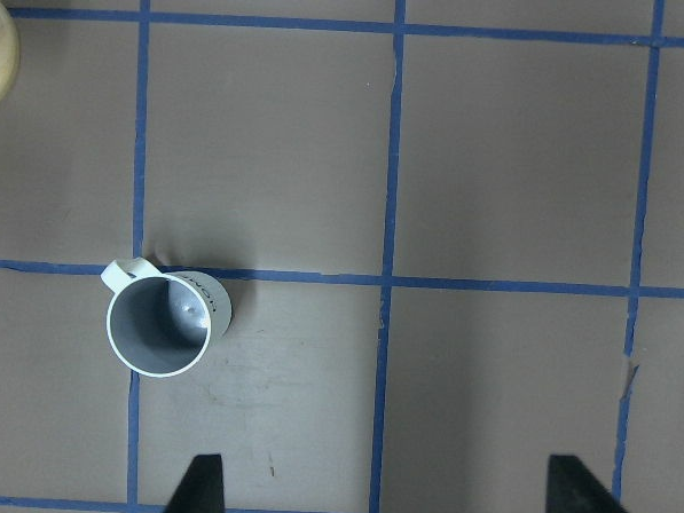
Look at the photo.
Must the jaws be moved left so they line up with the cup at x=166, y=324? yes
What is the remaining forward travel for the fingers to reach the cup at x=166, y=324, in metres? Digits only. 0.360
